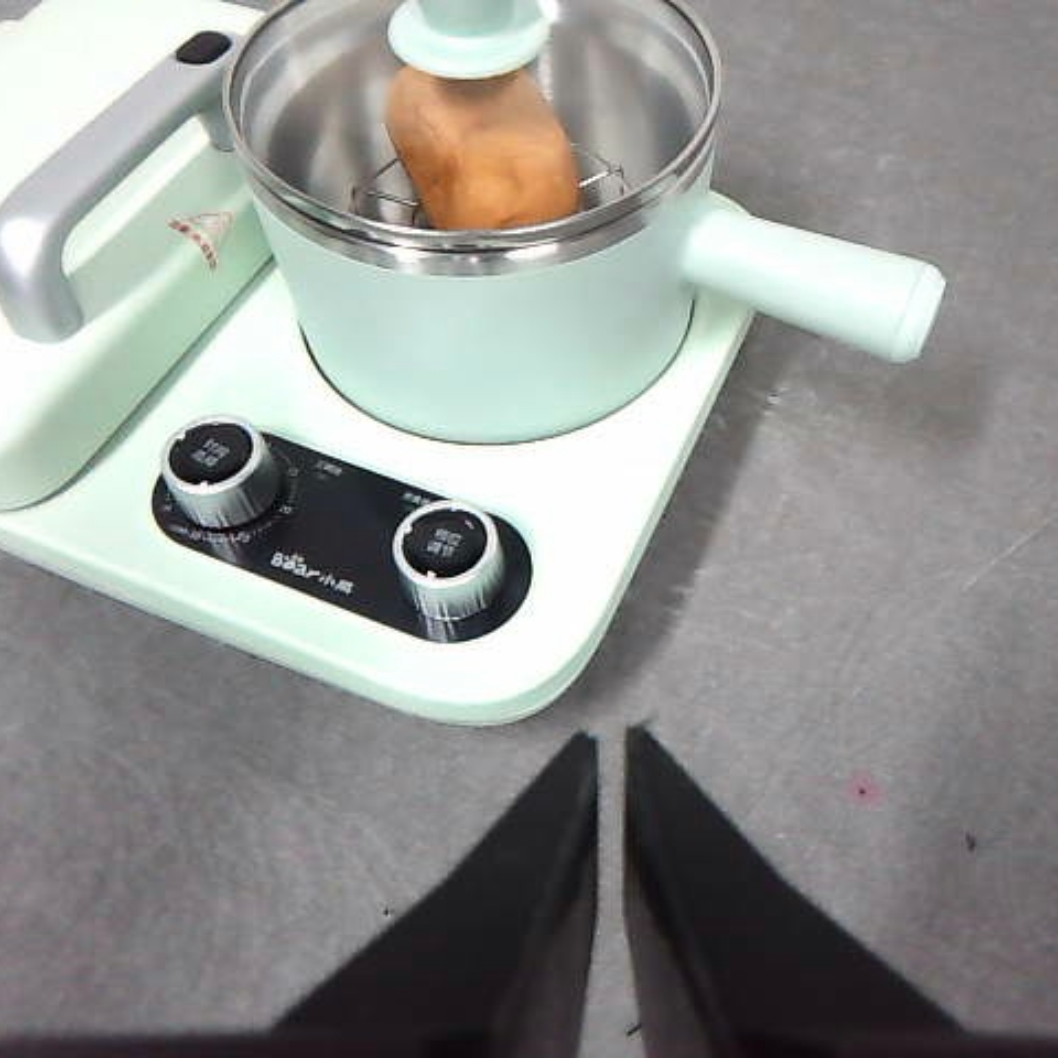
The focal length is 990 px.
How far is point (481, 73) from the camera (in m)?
0.296
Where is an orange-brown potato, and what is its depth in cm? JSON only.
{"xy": [483, 144], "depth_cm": 31.7}
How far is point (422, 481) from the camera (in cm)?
34.6
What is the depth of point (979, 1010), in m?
0.305
